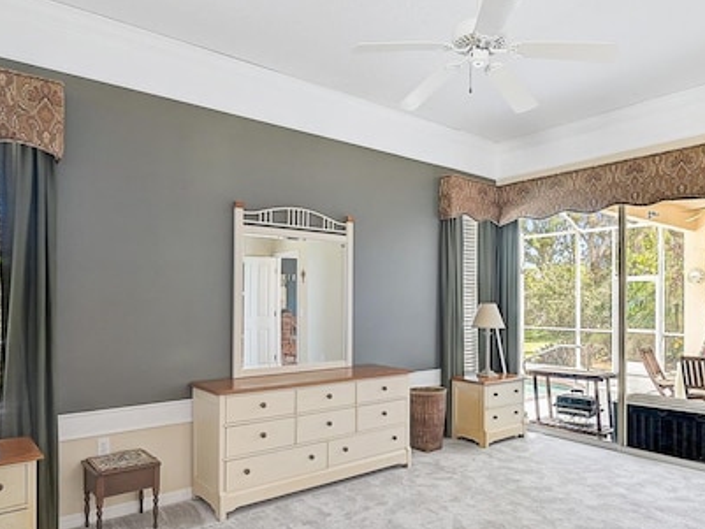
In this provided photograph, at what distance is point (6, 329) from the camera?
3138 millimetres

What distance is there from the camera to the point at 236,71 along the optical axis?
161 inches

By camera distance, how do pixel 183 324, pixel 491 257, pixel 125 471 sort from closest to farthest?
pixel 125 471, pixel 183 324, pixel 491 257

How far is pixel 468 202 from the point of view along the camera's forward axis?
17.9 ft

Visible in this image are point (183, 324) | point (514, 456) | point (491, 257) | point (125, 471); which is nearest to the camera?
point (125, 471)

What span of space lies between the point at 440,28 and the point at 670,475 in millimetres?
3631

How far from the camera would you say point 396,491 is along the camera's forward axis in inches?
147

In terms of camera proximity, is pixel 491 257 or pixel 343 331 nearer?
pixel 343 331

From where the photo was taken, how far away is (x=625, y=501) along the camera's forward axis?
344 cm

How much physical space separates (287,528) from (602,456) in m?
2.82

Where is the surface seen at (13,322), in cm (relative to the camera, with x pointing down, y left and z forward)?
(32, 178, 312)

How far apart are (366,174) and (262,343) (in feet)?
5.68

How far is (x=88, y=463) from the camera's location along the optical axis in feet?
10.8

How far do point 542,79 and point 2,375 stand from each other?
3959 millimetres

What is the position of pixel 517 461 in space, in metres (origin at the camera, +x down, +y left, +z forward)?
(1.62, -1.37, 4.38)

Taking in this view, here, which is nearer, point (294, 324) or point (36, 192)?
point (36, 192)

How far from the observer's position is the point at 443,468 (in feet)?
13.9

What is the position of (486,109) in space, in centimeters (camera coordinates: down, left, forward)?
(-134, -118, 482)

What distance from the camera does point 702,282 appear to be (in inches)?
173

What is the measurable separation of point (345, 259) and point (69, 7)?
243cm

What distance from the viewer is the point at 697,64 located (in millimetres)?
3774

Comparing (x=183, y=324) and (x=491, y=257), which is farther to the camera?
(x=491, y=257)

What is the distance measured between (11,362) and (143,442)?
0.92 meters
